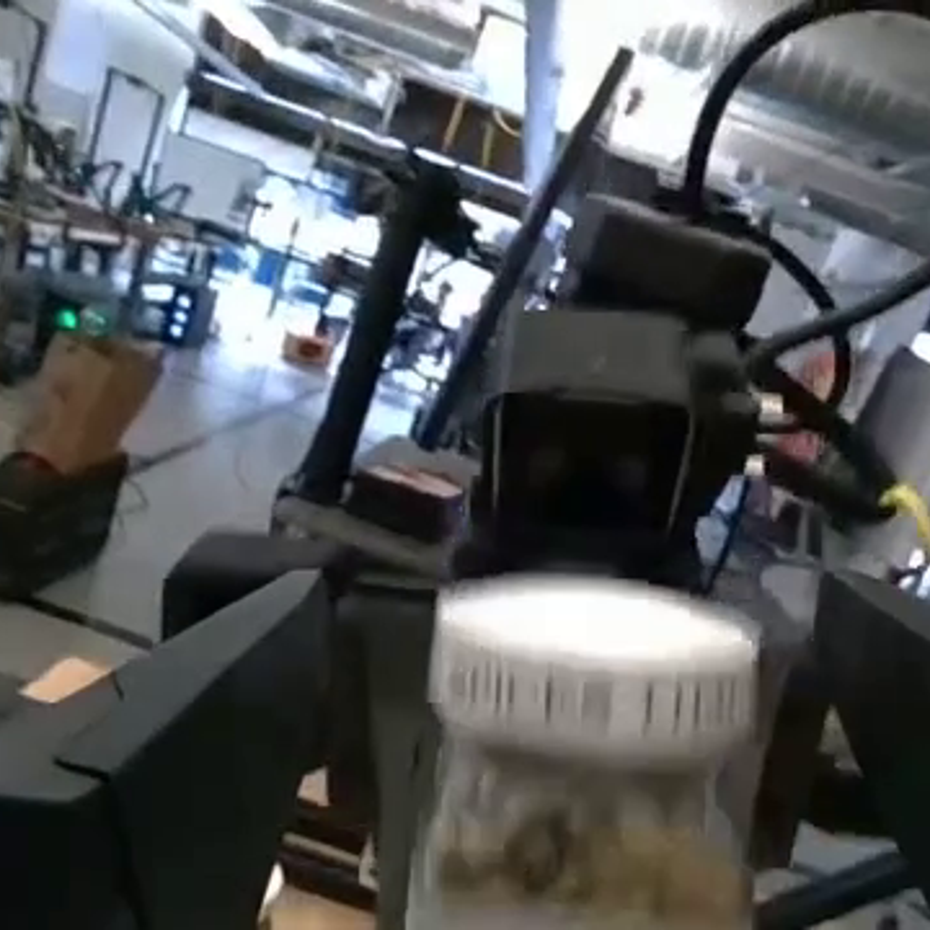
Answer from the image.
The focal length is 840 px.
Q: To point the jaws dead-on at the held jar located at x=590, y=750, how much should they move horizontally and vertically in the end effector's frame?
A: right by 1 millimeter, down by 7 millimeters
